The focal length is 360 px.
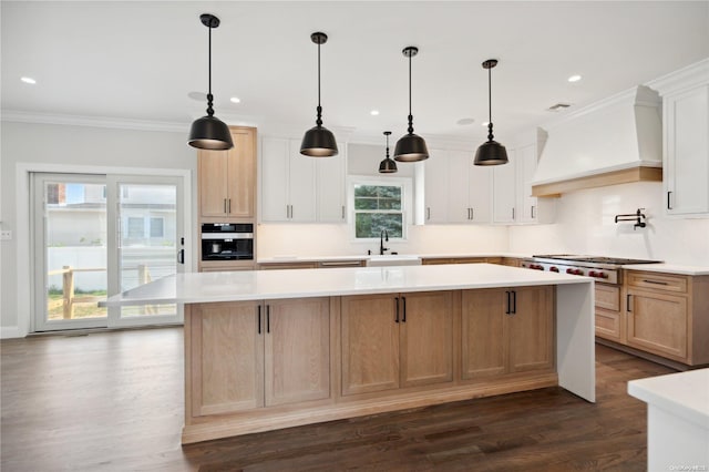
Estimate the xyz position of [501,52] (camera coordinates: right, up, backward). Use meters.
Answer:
(1.18, 1.48, -2.92)

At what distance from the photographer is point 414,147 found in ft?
8.74

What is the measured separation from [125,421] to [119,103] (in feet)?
10.7

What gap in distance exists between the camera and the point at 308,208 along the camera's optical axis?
4965 millimetres

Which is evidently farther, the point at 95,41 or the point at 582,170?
the point at 582,170

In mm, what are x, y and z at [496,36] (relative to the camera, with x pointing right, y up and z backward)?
(1050, 1475, -2680)

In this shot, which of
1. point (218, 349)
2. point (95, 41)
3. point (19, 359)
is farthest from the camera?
point (19, 359)

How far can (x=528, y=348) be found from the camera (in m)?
2.87

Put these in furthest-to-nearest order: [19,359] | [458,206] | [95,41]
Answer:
1. [458,206]
2. [19,359]
3. [95,41]

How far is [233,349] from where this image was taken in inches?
89.7

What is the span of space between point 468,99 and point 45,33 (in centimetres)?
368

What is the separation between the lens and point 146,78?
3.31m

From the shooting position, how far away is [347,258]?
15.9ft

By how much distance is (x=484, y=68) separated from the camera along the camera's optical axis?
10.4ft

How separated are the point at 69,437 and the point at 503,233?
6.05 metres

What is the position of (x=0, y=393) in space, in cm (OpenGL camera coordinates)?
(-270, -121, -277)

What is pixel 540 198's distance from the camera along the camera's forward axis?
203 inches

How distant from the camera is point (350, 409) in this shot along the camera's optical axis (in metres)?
2.44

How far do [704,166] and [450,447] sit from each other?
3.35 meters

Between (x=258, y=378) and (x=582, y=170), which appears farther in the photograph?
(x=582, y=170)

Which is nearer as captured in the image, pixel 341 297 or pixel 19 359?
pixel 341 297

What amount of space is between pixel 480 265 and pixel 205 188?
321cm

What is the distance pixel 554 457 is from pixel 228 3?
3.29 meters
